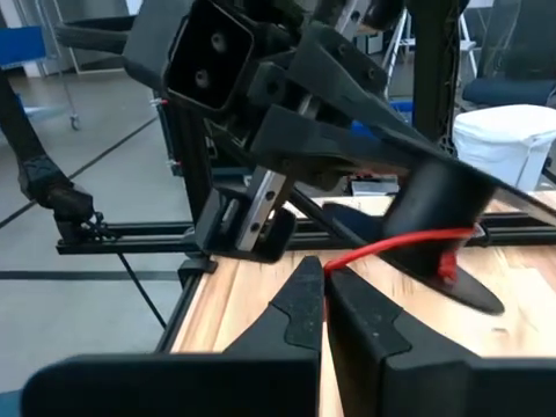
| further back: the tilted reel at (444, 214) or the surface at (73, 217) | surface at (73, 217) |
